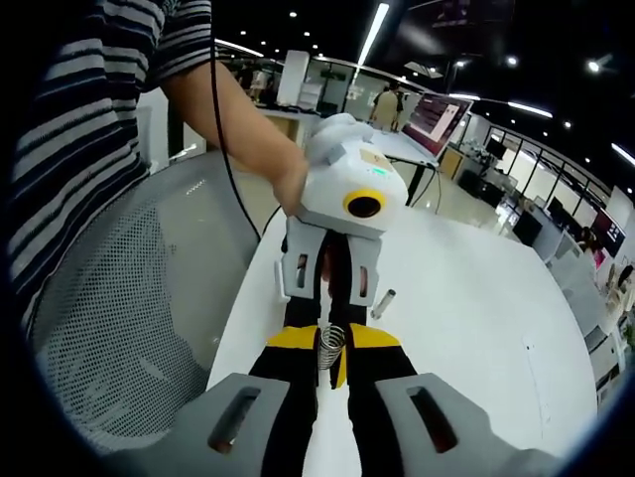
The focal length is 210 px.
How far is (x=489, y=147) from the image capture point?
3.342m

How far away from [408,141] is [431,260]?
1.740 feet

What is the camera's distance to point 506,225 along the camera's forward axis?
10.755 feet

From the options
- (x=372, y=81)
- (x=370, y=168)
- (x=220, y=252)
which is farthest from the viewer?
(x=372, y=81)

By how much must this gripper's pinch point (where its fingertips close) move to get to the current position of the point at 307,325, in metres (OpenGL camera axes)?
(-0.017, -0.001, -0.013)

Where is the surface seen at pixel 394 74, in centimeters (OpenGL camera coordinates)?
(184.6, 432.9, -417.3)

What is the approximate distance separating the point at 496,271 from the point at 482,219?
11.484 feet

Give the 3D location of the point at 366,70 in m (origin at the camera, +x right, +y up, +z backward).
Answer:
(1.091, 4.388, -4.219)

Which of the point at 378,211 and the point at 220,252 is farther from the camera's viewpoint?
the point at 220,252

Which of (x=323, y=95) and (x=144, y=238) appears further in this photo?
(x=323, y=95)

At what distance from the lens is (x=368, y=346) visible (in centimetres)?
8.3

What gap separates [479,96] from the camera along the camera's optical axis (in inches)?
141.30

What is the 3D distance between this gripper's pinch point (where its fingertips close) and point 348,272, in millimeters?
56

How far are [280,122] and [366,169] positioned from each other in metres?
2.150

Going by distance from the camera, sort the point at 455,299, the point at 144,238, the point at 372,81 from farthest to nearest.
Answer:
the point at 372,81 > the point at 455,299 > the point at 144,238

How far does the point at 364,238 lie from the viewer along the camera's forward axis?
178 mm

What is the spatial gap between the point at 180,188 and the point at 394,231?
44.9 centimetres

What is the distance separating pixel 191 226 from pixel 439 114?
0.777m

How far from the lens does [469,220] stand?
2778 millimetres

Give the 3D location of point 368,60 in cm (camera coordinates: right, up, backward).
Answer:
(113.6, 461.9, -400.9)

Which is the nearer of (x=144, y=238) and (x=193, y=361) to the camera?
(x=144, y=238)

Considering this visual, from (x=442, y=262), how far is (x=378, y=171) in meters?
0.401

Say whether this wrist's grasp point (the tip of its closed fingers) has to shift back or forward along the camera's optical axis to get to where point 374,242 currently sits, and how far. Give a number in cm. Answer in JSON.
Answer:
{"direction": "forward", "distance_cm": 5.4}

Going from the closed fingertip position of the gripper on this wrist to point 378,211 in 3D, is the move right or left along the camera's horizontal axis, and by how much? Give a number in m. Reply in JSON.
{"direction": "right", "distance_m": 0.032}

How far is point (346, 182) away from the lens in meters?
0.127

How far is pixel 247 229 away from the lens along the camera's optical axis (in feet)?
1.123

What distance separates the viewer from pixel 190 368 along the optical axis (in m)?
0.178
